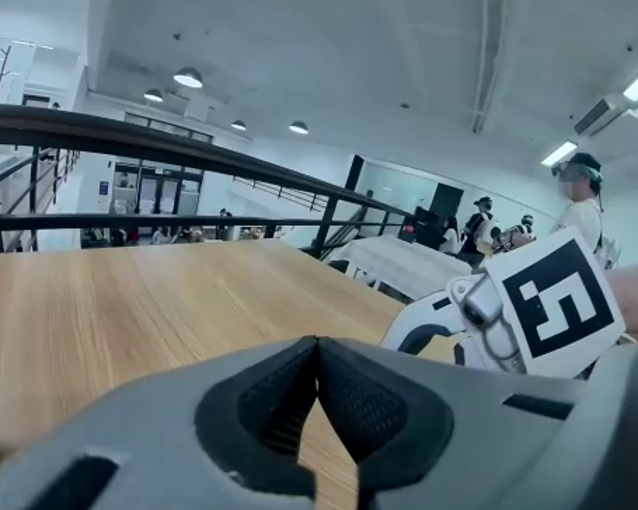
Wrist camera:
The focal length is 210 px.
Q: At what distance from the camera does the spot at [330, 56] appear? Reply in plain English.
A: In this image, the depth of the spot at [330, 56] is roughly 2.785 meters.
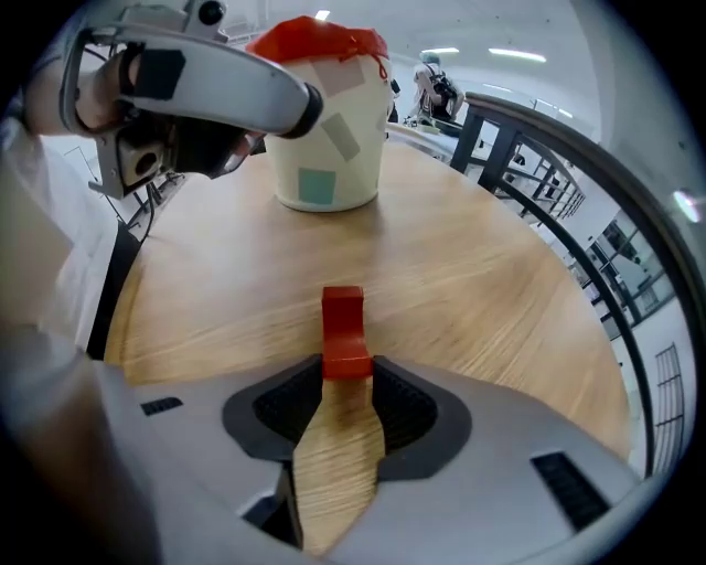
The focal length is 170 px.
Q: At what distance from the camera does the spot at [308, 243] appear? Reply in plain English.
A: In this image, the depth of the spot at [308, 243] is roughly 0.196 meters.
